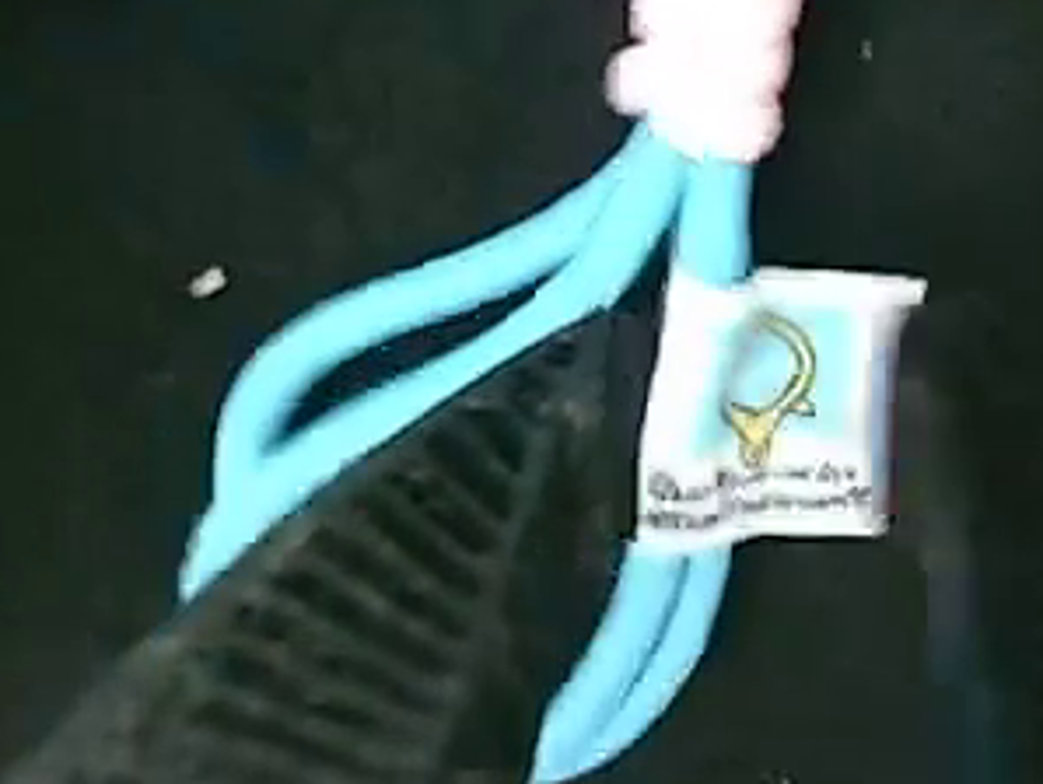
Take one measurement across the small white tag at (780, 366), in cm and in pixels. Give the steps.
Actual size ≈ 2.8 cm
Edges: (755, 536), (796, 269)
Apparent size = √((796 − 755)² + (536 − 269)²) = 270 px
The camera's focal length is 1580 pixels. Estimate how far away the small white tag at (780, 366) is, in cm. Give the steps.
Depth = focal length × actual size / apparent size = 1580 × 2.8 / 270 = 16.4 cm
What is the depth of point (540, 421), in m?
0.119
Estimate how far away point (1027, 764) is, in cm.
8.6
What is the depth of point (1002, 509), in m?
0.108
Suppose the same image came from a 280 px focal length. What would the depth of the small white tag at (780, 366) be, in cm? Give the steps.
Depth = focal length × actual size / apparent size = 280 × 2.8 / 270 = 2.9 cm
